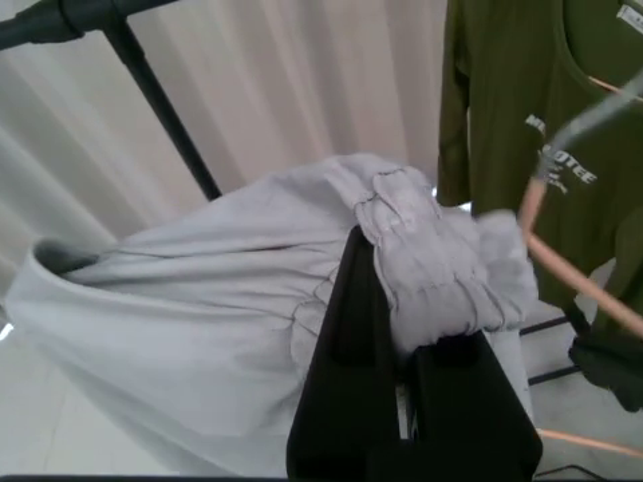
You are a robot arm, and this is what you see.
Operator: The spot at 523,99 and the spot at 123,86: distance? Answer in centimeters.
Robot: approximately 102.4 cm
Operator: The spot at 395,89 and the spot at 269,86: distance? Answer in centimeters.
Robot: approximately 38.2 cm
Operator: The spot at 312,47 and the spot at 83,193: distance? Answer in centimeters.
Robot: approximately 85.6 cm
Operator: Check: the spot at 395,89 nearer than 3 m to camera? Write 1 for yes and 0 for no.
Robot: 1
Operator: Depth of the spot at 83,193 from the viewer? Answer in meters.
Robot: approximately 1.424 m
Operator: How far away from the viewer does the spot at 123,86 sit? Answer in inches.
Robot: approximately 46.9 in
